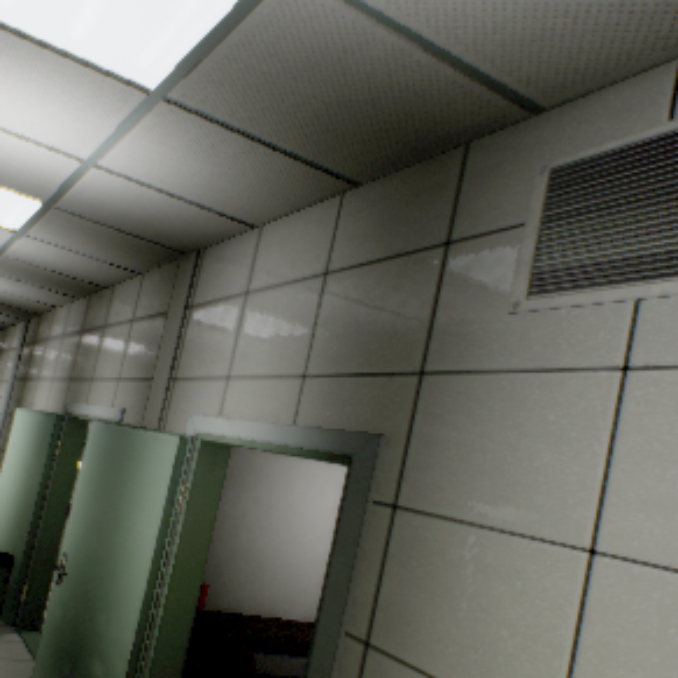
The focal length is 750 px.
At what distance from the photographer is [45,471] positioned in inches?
263

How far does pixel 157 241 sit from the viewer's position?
490 cm

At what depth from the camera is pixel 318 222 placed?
3719mm

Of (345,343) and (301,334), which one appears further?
(301,334)

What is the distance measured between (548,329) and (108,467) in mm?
3421

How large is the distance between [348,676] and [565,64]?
209 centimetres

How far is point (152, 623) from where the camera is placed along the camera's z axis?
3967 mm

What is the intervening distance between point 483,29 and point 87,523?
397cm

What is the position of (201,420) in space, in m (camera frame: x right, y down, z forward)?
(-0.80, 0.48, 4.15)

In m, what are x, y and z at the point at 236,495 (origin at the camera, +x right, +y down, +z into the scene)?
(-0.74, 1.11, 5.08)

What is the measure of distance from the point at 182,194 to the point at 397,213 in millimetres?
1338

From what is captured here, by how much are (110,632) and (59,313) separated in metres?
5.04

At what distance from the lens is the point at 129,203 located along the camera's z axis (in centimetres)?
426

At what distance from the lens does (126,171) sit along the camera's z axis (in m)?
3.77

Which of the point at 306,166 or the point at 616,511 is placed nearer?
the point at 616,511

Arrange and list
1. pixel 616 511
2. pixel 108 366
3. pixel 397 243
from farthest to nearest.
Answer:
pixel 108 366 → pixel 397 243 → pixel 616 511

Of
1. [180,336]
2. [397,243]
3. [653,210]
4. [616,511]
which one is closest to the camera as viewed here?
[616,511]

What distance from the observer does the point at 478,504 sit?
92.1 inches

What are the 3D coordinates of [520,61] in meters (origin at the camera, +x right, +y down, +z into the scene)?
(0.51, -0.79, 2.36)

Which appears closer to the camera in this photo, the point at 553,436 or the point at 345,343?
the point at 553,436

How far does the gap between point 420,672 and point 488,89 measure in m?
1.85

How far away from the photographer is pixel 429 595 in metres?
2.39

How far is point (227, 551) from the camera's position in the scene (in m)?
5.01
